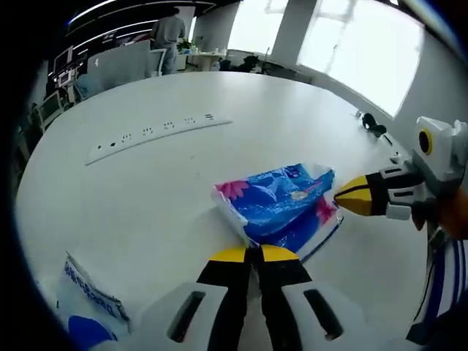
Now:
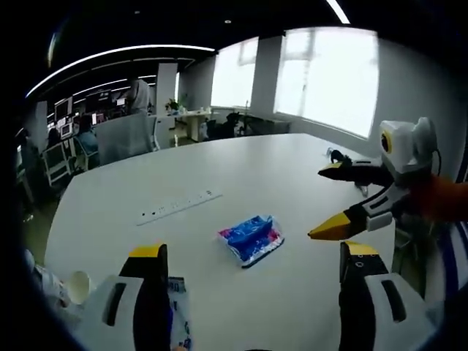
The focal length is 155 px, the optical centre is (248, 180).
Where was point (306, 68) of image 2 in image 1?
[341, 29]
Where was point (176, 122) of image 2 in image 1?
[187, 64]
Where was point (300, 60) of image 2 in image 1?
[336, 20]
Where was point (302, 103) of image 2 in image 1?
[330, 61]
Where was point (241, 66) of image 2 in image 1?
[267, 14]
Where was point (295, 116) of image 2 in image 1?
[320, 73]
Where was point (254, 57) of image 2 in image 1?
[284, 8]
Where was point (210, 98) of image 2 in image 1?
[227, 41]
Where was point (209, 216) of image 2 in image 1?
[201, 152]
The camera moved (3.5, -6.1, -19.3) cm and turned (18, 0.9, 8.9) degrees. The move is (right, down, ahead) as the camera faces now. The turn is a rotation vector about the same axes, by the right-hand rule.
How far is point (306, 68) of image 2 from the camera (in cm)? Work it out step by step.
Match in image 1: (341, 29)
Lens distortion: too large to triangulate
Depth ≈ 192.9 cm
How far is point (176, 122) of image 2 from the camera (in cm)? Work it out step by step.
Match in image 1: (187, 64)
Lens distortion: too large to triangulate
Depth ≈ 476.0 cm
